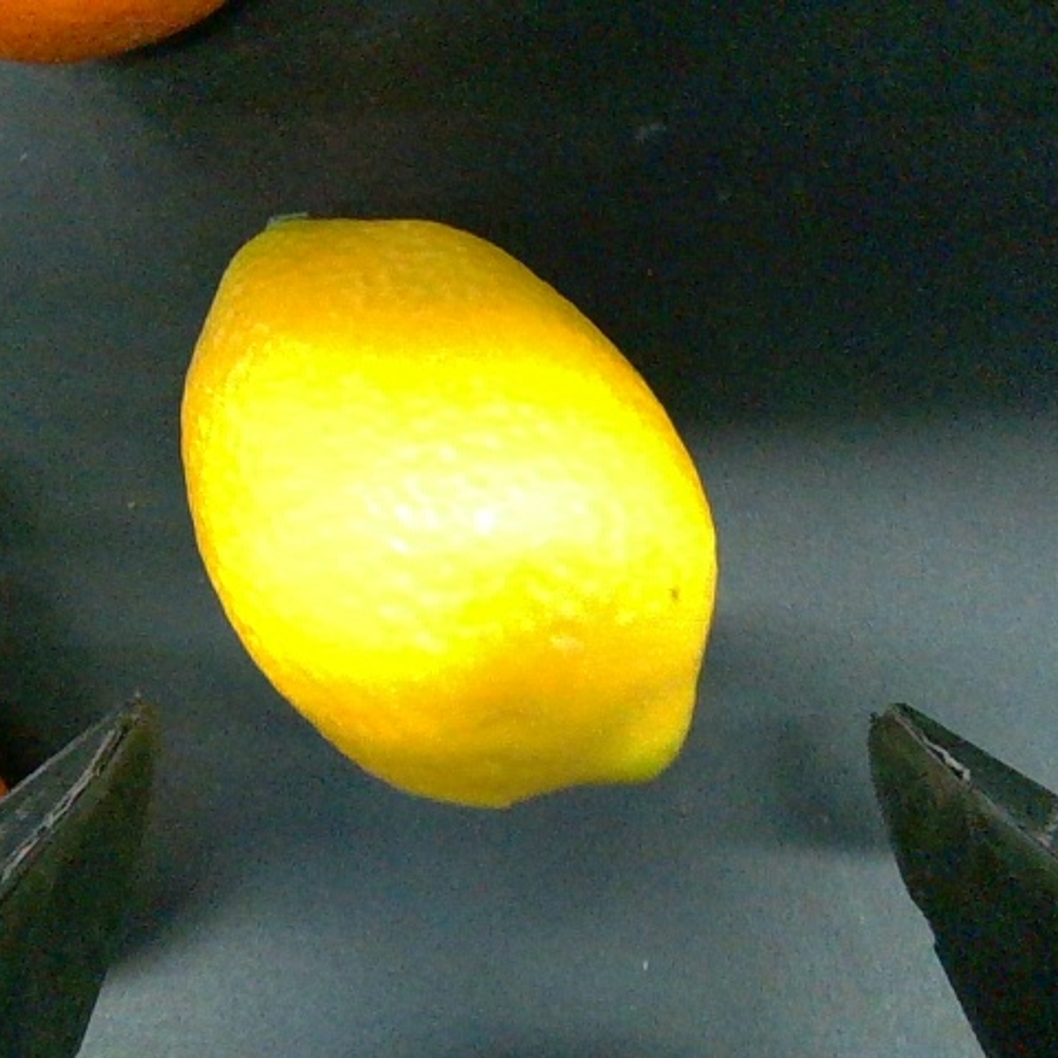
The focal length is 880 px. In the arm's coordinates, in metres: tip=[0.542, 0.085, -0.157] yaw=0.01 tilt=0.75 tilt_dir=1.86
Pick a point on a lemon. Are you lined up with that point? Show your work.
Lemon: pixel (446, 508)
Going straight down, the gripper lands at: (503, 736)
Gap right in the picture ≈ -0.004 m
Gap up in the picture ≈ 0.023 m
Picture right, in the arm's axes = (cos(yaw), sin(yaw)) = (cos(0.01), sin(0.01)) = (1.000, 0.010)
Picture up, in the arm's axes = (-sin(yaw), cos(yaw)) = (-0.010, 1.000)
Move = gap right × picture right + gap up × picture up = -0.004 × (1.000, 0.010) + 0.023 × (-0.010, 1.000) = (-0.004, 0.023) m
Target = tip + move = (0.542, 0.085) + (-0.004, 0.023) = (0.538, 0.108) m
Length of the move = √((-0.004)² + 0.023²) = 0.023 m
Lined up (within 0.02 m)? 0.023 ≥ 0.02, so no
